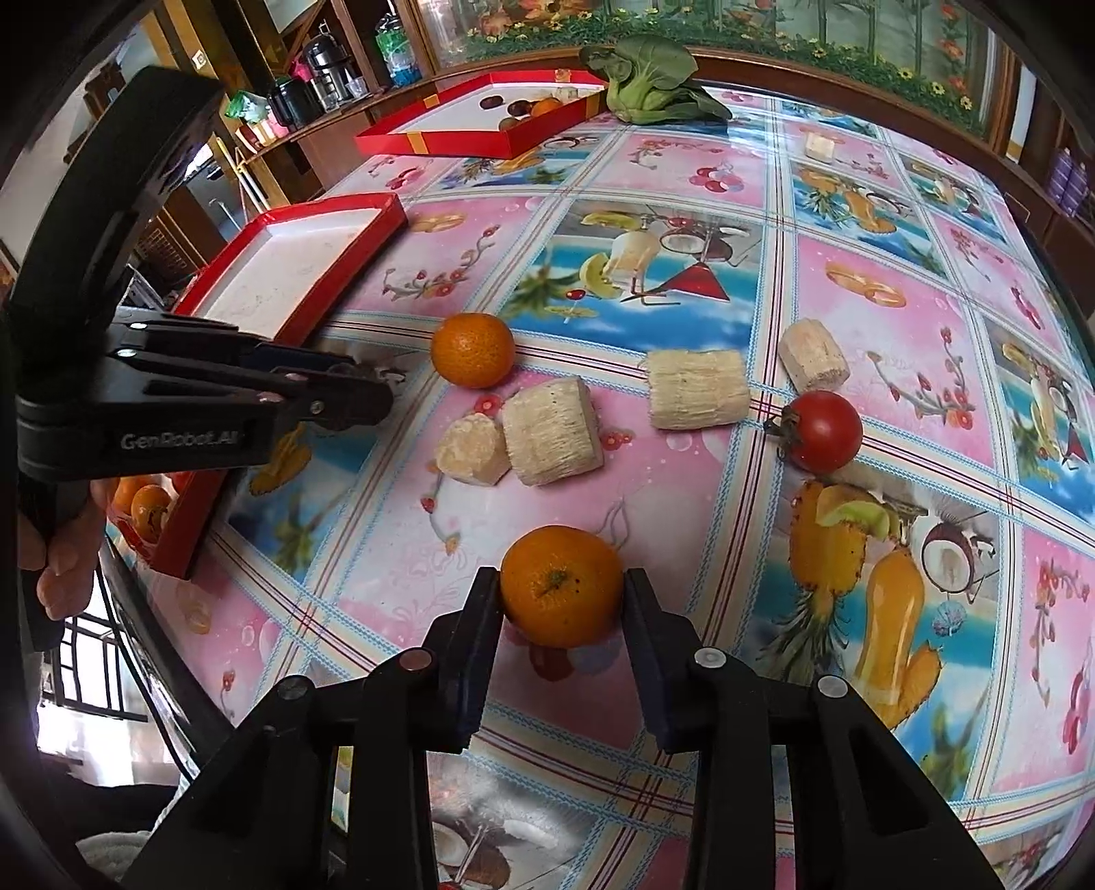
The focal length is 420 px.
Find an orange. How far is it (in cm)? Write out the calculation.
Pixel: (560, 576)
Edges: (500, 587), (623, 587)
Size in pixels = 623 − 500 = 123 px
Real size ≈ 3.3 cm
Depth = focal length × real size / size in pixels = 420 × 3.3 / 123 = 11.3 cm
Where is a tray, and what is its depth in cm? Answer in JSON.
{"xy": [435, 124], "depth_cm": 37.5}
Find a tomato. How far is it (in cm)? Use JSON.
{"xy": [819, 428], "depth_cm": 12.0}
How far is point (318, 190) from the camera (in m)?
1.522
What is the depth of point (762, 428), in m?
0.150
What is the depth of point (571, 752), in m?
0.111
